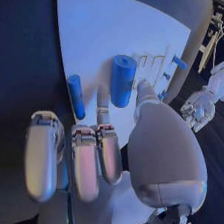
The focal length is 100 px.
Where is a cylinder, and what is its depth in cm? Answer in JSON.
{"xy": [124, 80], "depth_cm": 12.6}
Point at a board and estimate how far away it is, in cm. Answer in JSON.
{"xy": [109, 34], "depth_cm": 10.6}
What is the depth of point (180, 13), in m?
0.17
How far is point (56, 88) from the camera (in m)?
0.10
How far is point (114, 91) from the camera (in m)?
0.14
